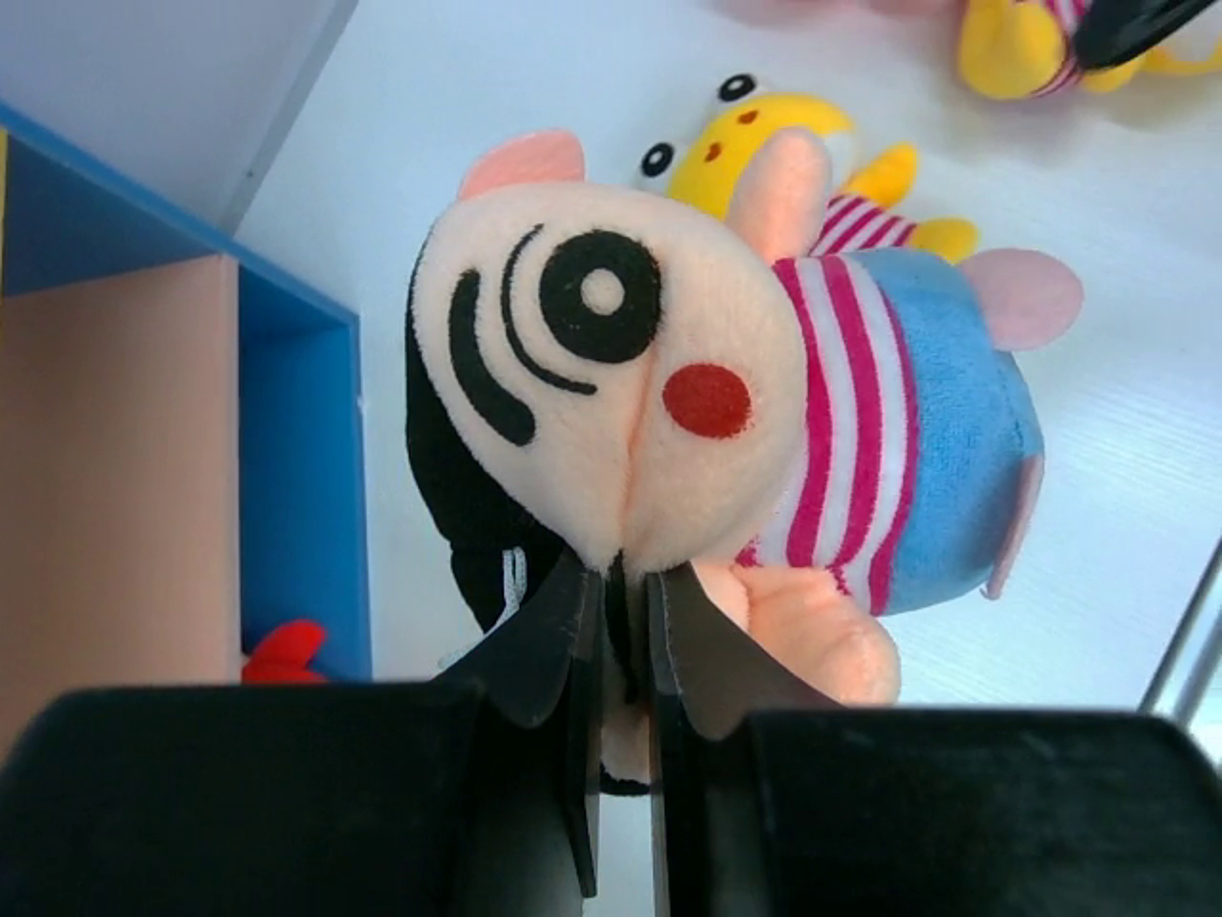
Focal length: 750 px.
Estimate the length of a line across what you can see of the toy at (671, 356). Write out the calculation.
Actual size ≈ 13.4 cm
Endpoints: (418, 260), (1035, 496)
Size in the image = √((1035 − 418)² + (496 − 260)²) = 661 px
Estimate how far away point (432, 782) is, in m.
0.039
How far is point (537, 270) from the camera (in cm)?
12.0
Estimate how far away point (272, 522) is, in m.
0.532
